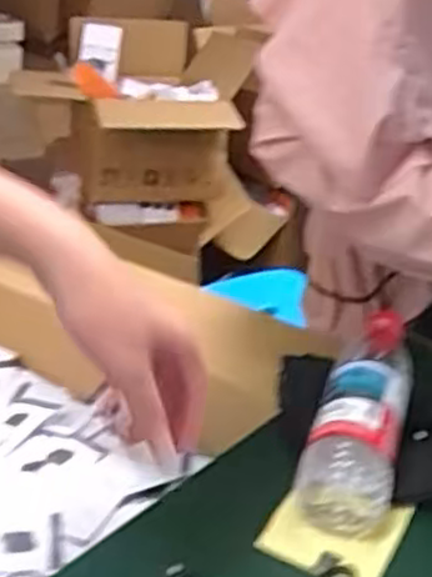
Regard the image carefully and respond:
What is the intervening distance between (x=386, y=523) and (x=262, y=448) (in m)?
0.12

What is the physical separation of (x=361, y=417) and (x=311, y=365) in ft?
0.41

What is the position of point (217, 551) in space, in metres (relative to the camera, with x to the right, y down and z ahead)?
(0.003, 0.181, 0.589)

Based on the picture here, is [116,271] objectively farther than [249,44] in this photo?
No

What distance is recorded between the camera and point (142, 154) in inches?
81.85

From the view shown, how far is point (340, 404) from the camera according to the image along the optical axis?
0.62 metres

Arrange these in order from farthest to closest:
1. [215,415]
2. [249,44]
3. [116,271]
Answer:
[249,44] → [215,415] → [116,271]

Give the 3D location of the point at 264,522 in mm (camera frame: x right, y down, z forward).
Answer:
(36, 166, 602)

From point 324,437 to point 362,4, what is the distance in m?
0.31

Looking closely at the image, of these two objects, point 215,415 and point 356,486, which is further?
point 215,415

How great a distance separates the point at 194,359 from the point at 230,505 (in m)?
0.21

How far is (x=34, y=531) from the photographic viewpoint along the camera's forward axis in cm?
80.0

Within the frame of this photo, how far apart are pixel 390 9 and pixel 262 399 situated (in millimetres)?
439

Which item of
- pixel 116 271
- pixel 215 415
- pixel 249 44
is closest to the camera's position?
pixel 116 271

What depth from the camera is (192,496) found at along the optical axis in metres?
0.63

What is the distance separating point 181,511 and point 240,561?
6.0 cm

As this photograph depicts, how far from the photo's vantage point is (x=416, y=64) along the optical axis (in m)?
0.58

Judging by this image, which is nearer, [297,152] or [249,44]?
[297,152]

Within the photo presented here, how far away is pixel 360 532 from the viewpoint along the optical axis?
0.59 m

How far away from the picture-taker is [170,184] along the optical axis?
2.07 metres

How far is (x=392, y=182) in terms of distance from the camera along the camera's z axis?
627mm

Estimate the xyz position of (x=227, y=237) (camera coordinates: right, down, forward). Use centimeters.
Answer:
(3.4, -13.7, 219.0)

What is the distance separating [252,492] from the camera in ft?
2.05
